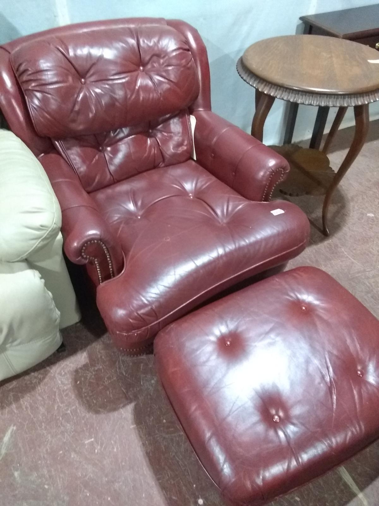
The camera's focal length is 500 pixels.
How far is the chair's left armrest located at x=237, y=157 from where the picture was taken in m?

~1.77 m

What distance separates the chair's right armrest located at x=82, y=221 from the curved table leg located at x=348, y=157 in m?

~1.09 m

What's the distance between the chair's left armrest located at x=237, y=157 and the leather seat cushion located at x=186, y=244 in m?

~0.42 m

